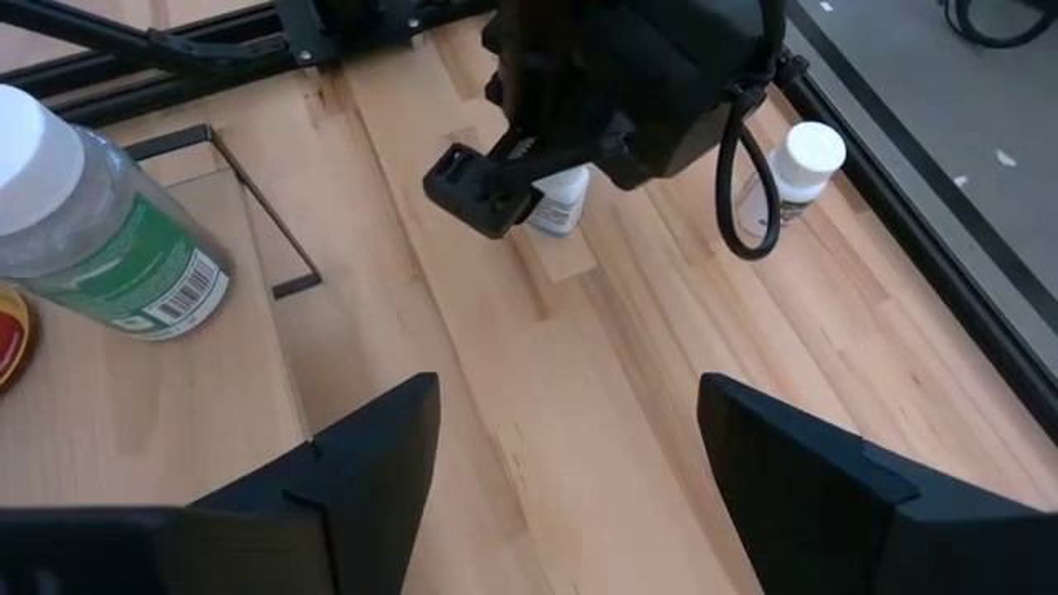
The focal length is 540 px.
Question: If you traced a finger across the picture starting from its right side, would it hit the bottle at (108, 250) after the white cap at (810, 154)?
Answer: Yes

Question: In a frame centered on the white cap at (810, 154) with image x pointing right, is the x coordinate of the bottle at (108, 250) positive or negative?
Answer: Negative

